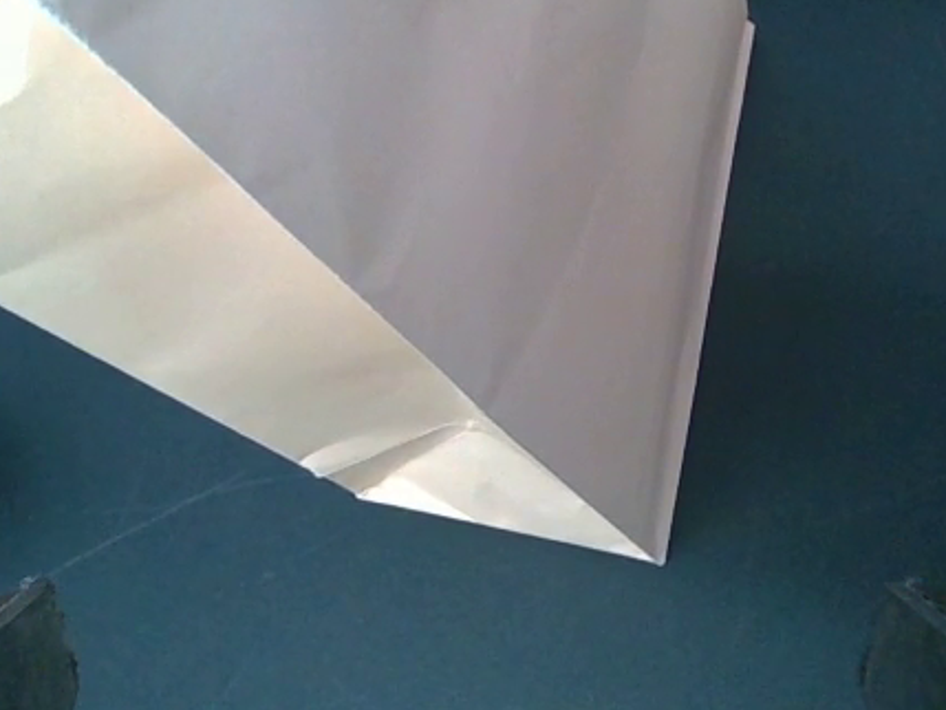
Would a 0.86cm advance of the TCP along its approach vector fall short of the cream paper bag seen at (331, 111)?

Yep

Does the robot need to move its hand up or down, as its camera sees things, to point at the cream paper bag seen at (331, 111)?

up

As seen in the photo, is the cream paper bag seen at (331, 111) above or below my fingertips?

Above

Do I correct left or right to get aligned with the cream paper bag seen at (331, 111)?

left

